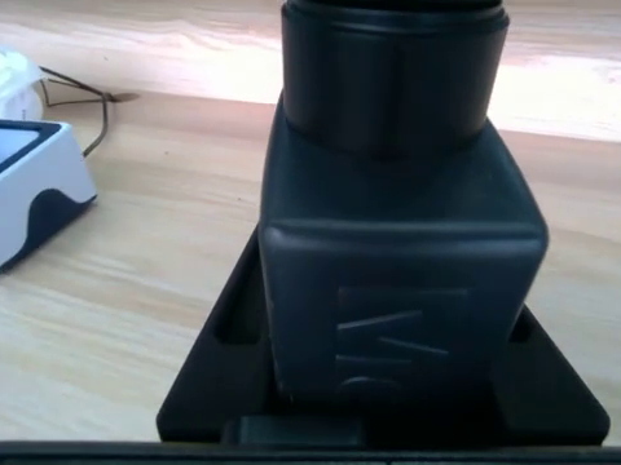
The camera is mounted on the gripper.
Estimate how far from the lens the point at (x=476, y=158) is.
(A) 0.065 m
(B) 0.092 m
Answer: (A)
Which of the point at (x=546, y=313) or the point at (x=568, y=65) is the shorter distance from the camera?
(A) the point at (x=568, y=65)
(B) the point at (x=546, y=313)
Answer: (B)
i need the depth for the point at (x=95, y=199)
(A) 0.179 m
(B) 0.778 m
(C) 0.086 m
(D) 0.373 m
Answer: (D)
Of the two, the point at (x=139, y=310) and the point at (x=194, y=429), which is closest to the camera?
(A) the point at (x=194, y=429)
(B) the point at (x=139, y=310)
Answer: (A)
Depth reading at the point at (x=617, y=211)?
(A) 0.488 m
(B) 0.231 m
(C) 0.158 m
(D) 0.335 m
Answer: (D)
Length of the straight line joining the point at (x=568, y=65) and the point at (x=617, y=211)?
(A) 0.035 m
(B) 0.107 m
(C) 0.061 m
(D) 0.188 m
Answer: (D)
